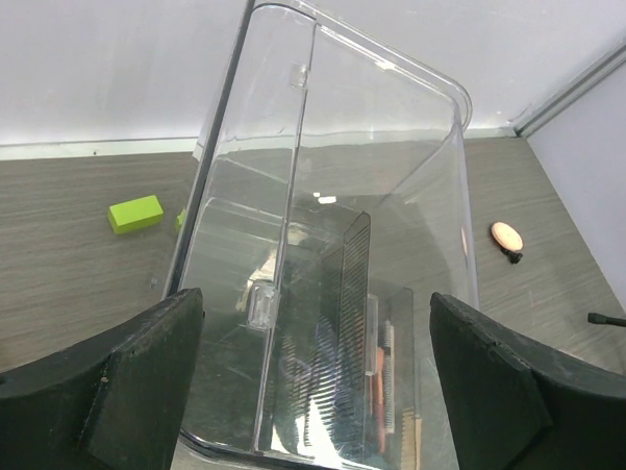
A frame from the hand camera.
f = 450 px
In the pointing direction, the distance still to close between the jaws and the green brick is 25.1 cm.
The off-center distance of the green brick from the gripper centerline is 19.5 cm to the left.
